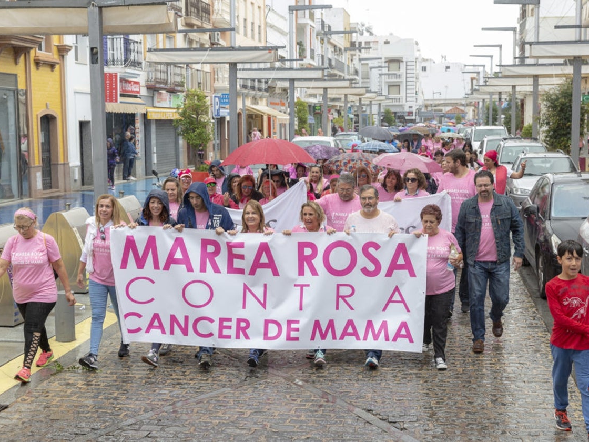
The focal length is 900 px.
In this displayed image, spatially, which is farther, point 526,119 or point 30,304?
point 526,119

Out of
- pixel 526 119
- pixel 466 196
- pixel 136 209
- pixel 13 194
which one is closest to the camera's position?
pixel 466 196

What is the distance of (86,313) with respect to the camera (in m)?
10.9

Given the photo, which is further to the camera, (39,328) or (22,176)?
(22,176)

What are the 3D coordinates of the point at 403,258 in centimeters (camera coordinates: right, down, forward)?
(101, 35, 831)

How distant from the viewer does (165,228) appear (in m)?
8.49

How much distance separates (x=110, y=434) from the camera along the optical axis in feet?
21.4

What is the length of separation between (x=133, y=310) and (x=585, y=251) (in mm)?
4570

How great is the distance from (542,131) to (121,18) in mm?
27824

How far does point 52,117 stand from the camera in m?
28.3

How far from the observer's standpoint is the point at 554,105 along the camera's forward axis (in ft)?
112

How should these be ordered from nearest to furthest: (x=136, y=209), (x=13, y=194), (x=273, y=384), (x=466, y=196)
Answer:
(x=273, y=384) → (x=466, y=196) → (x=136, y=209) → (x=13, y=194)

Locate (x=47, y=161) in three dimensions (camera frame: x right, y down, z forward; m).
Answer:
(-7.73, -1.85, 28.20)

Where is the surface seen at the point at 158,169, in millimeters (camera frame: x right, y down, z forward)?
(-5997, -2276, 39573)

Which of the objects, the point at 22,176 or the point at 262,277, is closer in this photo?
the point at 262,277

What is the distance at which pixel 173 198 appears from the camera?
32.8ft

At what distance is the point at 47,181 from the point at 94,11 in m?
18.0

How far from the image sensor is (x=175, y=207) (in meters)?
9.98

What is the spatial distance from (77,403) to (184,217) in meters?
2.23

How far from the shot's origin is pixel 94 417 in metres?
6.91

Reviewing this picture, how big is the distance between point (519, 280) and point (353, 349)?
206 inches

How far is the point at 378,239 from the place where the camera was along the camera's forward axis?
8350mm

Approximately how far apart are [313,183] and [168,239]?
17.3 ft
